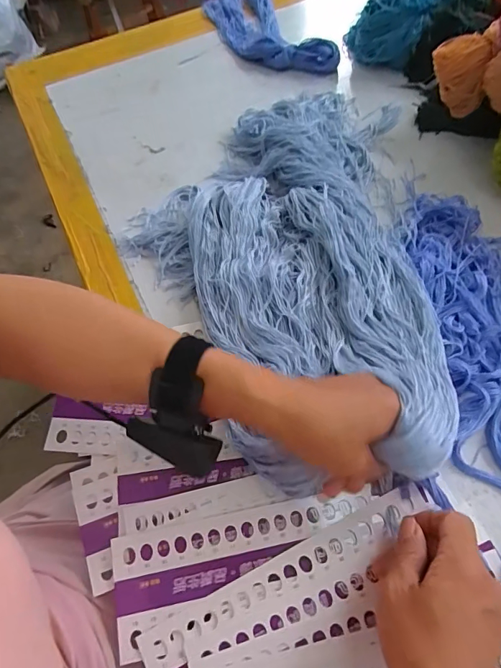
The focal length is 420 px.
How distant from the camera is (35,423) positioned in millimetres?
1097

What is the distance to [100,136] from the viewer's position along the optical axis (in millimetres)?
598

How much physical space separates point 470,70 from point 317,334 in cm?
37.7

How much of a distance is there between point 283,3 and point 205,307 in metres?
0.68

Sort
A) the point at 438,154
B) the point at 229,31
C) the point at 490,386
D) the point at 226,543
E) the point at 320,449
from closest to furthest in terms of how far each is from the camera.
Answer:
the point at 320,449
the point at 226,543
the point at 490,386
the point at 438,154
the point at 229,31

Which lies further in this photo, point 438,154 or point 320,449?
point 438,154

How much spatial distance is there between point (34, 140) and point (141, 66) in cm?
20.9

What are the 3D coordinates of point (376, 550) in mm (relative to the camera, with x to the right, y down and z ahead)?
(97, 167, 316)

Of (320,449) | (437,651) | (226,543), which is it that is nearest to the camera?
(437,651)

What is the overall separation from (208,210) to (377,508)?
1.115 ft

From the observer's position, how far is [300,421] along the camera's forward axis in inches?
10.74

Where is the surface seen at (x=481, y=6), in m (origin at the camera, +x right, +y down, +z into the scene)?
(0.298, -0.420, 0.587)

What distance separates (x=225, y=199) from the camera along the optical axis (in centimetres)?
47.6

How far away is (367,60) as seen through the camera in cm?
62.5

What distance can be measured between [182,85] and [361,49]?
26.1 cm

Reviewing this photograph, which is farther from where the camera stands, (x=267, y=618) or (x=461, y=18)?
(x=461, y=18)

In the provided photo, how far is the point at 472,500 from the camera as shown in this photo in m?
0.34

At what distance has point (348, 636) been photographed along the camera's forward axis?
0.29 m

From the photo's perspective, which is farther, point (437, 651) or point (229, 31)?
point (229, 31)

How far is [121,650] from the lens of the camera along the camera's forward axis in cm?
28.8

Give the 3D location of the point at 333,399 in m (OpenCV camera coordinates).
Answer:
(0.056, 0.045, 0.283)

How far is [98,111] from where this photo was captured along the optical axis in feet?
2.05

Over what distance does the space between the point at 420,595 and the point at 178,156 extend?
0.55 m
